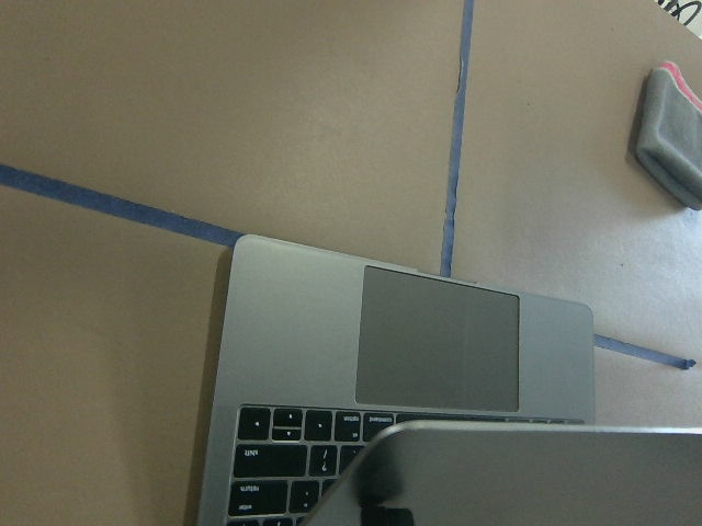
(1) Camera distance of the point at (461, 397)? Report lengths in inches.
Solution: Around 13.5 inches.
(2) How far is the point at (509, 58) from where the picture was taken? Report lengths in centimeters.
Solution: Around 43.6 centimeters.
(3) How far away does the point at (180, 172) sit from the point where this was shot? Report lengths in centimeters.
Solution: Around 28.3 centimeters.
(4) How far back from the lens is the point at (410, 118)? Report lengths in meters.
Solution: 0.371 meters from the camera.
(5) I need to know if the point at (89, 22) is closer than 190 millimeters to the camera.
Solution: No
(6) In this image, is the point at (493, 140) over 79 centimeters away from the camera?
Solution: No
